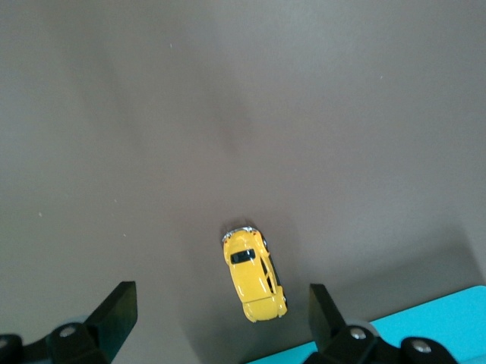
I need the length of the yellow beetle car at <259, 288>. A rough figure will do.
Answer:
Around 4 inches, longest side.
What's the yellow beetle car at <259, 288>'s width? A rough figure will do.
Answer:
Roughly 2 inches.
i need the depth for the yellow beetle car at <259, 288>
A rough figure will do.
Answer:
Its depth is about 12 inches.
